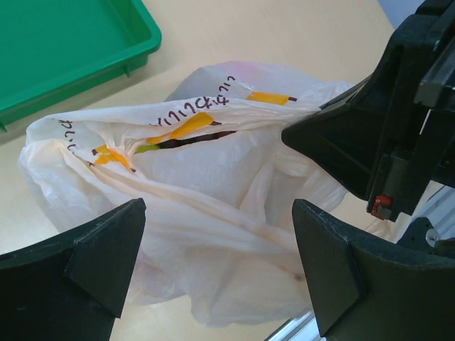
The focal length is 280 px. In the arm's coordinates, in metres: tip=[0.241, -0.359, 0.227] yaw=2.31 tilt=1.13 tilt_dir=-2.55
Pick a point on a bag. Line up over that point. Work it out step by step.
Bag: at (242, 224)
Spot straight below the gripper: (204, 210)
Error right in the image: about 0.026 m
Error up in the image: about -0.009 m
Image right, in the arm's axes = (cos(yaw), sin(yaw)) = (cos(2.31), sin(2.31)) = (-0.674, 0.739)
Image up, in the arm's axes = (-sin(yaw), cos(yaw)) = (-0.739, -0.674)
Move = error right * image right + error up * image up = 0.026 * (-0.674, 0.739) + (-0.009) * (-0.739, -0.674) = (-0.011, 0.025) m
New position = tip + move = (0.241, -0.359) + (-0.011, 0.025) = (0.230, -0.334) m
Distance to move = sqrt((-0.011)^2 + 0.025^2) = 0.027 m
Lined up before moving (within 0.02 m)? 0.027 >= 0.02, so no
